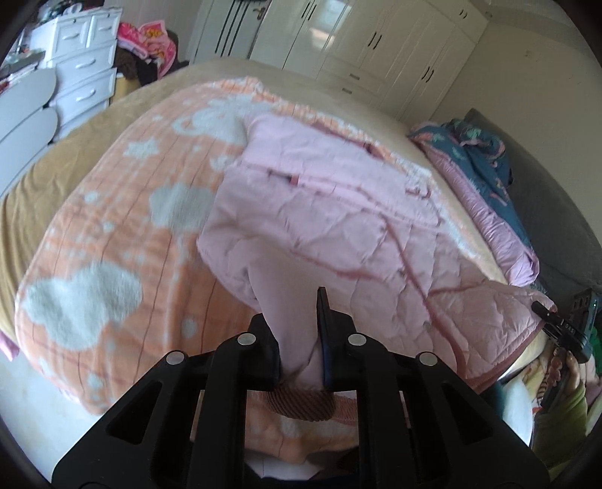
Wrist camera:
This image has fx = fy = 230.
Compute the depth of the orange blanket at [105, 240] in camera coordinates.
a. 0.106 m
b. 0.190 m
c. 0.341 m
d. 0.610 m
b.
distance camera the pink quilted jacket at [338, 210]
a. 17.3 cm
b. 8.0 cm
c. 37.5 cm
c.
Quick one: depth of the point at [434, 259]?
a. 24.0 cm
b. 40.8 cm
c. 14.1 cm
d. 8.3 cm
b.
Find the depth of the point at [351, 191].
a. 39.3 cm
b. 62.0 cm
a.
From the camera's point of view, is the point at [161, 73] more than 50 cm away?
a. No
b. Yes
b.
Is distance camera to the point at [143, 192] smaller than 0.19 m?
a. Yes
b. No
b.
